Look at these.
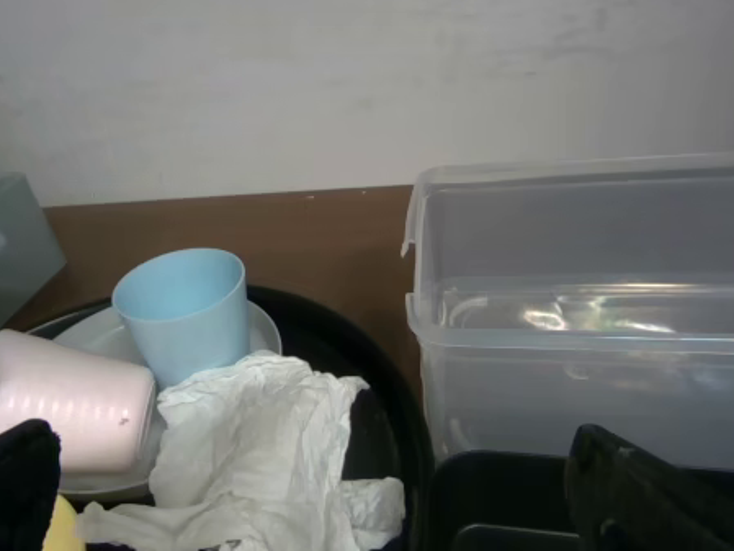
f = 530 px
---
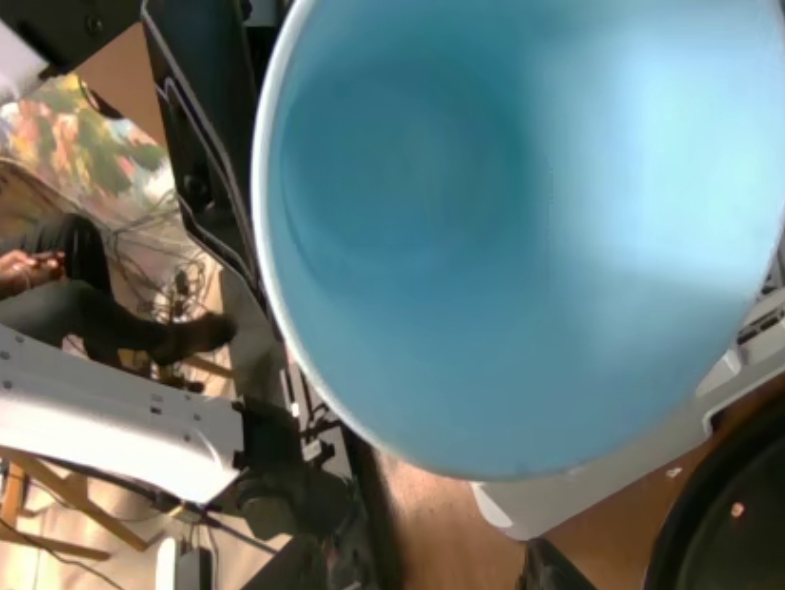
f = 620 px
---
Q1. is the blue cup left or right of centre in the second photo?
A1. right

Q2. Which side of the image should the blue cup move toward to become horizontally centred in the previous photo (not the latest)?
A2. right

